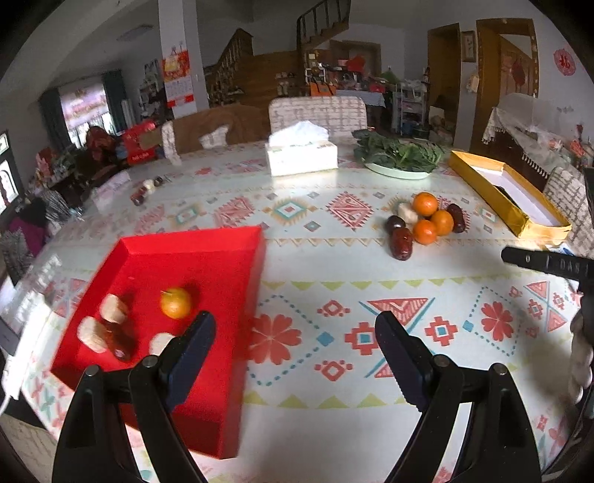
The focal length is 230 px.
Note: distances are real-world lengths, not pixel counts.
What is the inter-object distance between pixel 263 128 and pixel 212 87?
9.392ft

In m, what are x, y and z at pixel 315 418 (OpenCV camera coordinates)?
(0.014, 0.127, 0.139)

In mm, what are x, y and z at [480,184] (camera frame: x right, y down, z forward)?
(392, -140, 353)

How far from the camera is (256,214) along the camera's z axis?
1.137 ft

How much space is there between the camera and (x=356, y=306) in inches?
8.37

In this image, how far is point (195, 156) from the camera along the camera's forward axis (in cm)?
64.9

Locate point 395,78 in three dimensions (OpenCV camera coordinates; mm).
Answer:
(1972, -3392, 3246)

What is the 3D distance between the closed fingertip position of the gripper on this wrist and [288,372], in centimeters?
7.7

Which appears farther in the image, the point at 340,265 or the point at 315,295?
the point at 340,265

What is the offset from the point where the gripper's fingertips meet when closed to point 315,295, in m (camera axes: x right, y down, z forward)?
(0.020, 0.010, 0.097)

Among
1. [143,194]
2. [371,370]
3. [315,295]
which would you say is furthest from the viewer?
[143,194]

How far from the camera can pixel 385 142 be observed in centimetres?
41.5

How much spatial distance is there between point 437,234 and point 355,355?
0.206m

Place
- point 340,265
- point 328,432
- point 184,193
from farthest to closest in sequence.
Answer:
point 184,193, point 340,265, point 328,432

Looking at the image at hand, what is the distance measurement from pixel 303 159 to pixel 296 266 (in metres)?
0.258

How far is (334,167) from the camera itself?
44.9 centimetres

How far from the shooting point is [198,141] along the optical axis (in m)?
0.846

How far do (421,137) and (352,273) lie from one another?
3.900m

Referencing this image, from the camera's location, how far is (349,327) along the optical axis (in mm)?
197

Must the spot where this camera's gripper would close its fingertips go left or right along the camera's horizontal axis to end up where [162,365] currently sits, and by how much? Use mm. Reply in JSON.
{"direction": "left", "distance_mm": 48}

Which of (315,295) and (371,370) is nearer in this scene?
(371,370)

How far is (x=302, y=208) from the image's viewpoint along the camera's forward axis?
13.73 inches

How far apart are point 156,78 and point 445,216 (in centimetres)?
694.5

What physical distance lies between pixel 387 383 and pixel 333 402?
0.047 meters

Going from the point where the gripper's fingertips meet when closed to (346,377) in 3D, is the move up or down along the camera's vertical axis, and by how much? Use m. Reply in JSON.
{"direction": "down", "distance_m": 0.068}

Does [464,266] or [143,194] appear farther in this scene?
[143,194]

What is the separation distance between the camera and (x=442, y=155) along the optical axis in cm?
39.8
